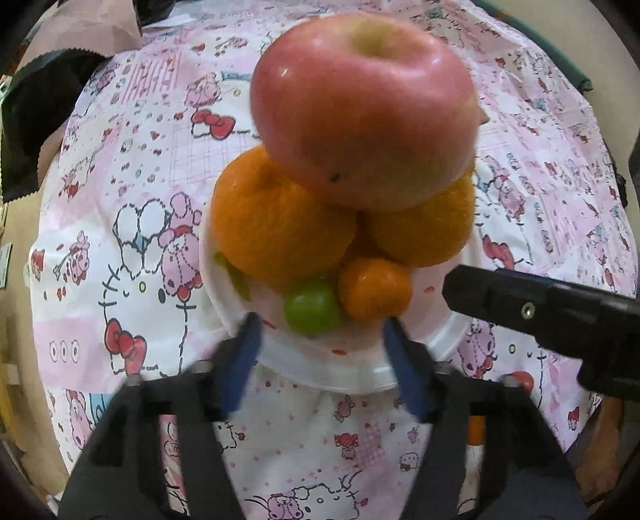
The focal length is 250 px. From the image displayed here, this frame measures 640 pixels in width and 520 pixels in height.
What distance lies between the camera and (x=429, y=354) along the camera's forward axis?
83 mm

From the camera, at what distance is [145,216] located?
0.153m

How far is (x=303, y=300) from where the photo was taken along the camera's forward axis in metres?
0.130

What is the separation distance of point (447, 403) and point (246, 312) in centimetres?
11.1

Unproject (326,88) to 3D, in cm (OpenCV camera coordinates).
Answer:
(0.1, -3.9, 4.8)

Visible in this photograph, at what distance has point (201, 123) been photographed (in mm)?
192

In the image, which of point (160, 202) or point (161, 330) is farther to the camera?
point (160, 202)

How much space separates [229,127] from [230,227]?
140mm

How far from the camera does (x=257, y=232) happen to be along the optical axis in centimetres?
10.9

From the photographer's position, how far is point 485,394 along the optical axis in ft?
0.192

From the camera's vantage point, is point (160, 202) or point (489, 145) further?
point (489, 145)

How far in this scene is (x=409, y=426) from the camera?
13.3 cm

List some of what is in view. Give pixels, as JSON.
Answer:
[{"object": "pink-and-black bag", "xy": [44, 116]}]

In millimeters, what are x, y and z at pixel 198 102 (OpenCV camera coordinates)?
(-132, -164, 201)

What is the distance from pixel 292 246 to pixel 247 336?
0.147 ft

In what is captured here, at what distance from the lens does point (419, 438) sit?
13.0 centimetres

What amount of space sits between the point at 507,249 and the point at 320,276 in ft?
0.647

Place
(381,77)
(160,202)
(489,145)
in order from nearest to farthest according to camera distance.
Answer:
(381,77) < (160,202) < (489,145)
